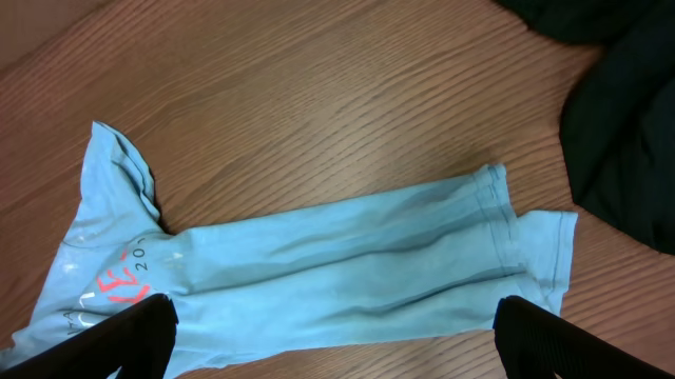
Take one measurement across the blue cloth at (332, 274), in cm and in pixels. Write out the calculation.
True size ≈ 59.9 cm
Edge pixels: (60, 246), (561, 298)
Size in the image = √((561 - 60)² + (298 - 246)²) = 504 px
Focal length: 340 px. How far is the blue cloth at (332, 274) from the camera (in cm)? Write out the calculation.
Distance = focal length × true size / size in the image = 340 × 59.9 / 504 = 40.4 cm
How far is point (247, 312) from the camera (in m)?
0.405
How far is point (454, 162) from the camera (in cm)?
38.0
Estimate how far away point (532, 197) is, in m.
0.370
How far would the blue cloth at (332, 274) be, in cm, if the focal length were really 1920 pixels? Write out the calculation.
Distance = focal length × true size / size in the image = 1920 × 59.9 / 504 = 228.2 cm
